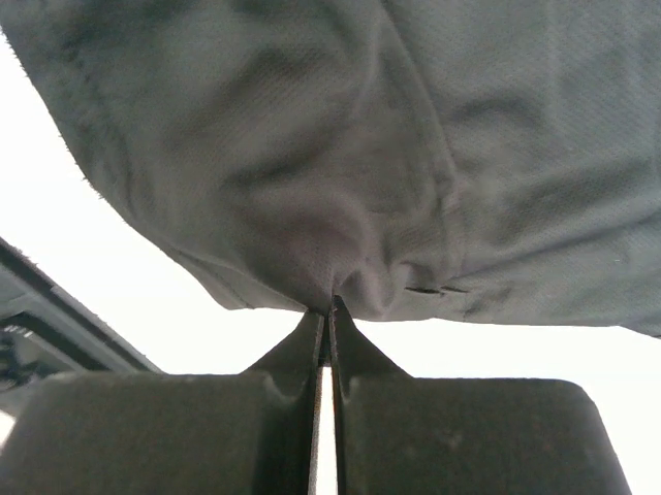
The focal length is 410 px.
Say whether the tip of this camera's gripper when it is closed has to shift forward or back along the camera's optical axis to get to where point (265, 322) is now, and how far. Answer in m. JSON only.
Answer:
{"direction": "forward", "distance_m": 0.043}

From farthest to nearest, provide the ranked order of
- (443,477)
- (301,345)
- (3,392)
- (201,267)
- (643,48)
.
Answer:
1. (3,392)
2. (201,267)
3. (643,48)
4. (301,345)
5. (443,477)

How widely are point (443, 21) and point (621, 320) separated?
16.0cm

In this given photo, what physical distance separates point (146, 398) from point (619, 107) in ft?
0.506

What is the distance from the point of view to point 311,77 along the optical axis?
0.378 feet

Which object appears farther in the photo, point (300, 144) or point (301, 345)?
point (300, 144)

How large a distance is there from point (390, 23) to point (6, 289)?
0.594 ft

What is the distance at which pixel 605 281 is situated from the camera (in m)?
0.172

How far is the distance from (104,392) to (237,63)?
0.102 m

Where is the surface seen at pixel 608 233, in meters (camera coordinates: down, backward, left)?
(-0.007, -0.159, -0.110)

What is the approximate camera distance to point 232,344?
20.3 cm

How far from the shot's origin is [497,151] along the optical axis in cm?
13.4

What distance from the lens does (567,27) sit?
0.112 metres

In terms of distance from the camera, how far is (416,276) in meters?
0.167

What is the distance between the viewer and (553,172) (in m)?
0.141

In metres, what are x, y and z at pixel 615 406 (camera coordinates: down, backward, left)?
(0.107, -0.276, -0.195)

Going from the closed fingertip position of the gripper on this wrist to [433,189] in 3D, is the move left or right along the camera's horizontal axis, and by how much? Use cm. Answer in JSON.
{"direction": "right", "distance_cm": 3.7}

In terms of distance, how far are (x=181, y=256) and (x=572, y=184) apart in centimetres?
14.8

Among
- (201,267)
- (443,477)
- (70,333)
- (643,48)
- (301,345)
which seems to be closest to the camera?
(443,477)

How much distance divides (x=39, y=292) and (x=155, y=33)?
0.126 meters

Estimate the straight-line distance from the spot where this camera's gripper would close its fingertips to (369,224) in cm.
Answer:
3.3

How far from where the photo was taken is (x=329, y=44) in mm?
111

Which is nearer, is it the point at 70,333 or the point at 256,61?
the point at 256,61

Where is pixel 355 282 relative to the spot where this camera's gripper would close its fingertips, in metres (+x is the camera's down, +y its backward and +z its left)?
(-0.007, -0.015, -0.011)

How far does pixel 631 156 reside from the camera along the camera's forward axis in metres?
0.138

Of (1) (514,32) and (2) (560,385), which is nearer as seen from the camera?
(2) (560,385)

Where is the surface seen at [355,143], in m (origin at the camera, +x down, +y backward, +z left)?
(-0.035, -0.132, -0.008)
